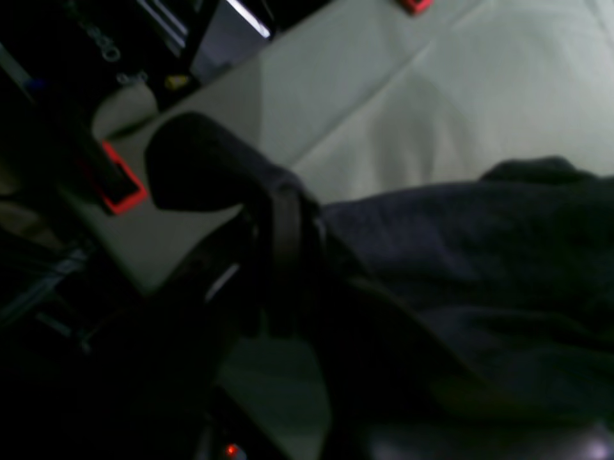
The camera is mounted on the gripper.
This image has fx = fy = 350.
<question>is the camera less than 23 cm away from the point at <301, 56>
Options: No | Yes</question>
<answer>No</answer>
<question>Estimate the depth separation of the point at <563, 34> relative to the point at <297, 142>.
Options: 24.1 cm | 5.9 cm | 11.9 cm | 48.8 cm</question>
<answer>11.9 cm</answer>
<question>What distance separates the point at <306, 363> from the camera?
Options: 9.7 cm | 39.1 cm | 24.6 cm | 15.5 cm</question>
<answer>24.6 cm</answer>
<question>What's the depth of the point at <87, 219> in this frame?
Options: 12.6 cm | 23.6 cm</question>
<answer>23.6 cm</answer>
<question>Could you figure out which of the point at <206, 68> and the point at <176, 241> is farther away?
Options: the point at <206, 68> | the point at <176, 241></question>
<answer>the point at <206, 68></answer>
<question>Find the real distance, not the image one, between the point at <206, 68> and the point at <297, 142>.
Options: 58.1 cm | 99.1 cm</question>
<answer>58.1 cm</answer>
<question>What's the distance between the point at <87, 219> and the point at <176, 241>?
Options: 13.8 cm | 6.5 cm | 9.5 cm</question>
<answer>6.5 cm</answer>
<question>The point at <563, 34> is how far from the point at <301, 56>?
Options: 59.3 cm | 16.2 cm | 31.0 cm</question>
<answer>31.0 cm</answer>
